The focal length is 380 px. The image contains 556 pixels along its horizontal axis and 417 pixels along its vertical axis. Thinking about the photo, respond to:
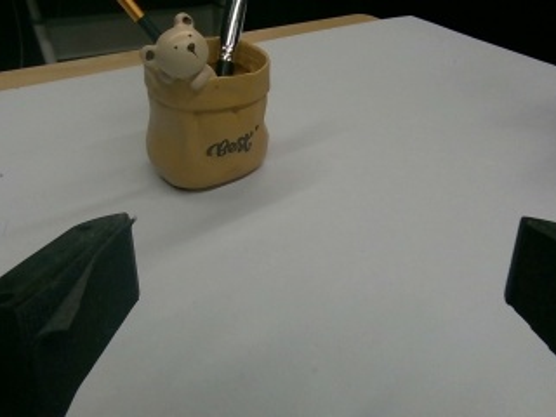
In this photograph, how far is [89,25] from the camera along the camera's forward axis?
1.497 m

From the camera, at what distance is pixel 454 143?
32.6 cm

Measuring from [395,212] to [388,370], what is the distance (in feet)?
0.370

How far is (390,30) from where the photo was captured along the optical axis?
1.865 feet

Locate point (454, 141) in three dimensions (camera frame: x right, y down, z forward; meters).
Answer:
(0.156, -0.059, 0.330)

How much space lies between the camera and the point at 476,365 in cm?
17.4

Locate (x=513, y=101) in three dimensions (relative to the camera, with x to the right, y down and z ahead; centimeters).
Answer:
(25.6, -11.6, 40.3)

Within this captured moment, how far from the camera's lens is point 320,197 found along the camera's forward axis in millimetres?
260

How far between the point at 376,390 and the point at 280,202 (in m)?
0.130

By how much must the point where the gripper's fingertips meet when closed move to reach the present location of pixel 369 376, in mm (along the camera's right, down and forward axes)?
(29, 67, 54)

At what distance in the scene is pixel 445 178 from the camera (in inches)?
11.28

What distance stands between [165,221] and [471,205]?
0.683 ft

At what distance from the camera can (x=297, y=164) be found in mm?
287

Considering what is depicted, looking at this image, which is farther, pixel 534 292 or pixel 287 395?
pixel 287 395

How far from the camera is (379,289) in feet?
0.669

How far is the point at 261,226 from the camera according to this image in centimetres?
23.4

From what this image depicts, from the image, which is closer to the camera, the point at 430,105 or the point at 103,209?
the point at 103,209

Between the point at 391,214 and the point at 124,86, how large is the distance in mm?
281

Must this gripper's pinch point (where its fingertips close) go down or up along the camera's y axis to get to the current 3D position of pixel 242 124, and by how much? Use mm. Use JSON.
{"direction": "up", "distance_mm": 60}

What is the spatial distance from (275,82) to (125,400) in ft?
1.069

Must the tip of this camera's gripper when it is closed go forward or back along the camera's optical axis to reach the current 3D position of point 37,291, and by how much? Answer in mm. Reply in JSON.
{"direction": "back", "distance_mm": 55}

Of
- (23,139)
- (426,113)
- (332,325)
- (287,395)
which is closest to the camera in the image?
(287,395)

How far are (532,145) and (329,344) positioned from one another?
286 millimetres

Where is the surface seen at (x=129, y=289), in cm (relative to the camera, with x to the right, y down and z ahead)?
(-3.3, 1.8, 8.4)

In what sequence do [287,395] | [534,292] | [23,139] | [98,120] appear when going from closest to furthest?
[534,292]
[287,395]
[23,139]
[98,120]

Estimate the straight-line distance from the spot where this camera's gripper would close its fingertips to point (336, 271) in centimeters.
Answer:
10.4

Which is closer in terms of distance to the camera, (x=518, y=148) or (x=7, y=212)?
(x=7, y=212)
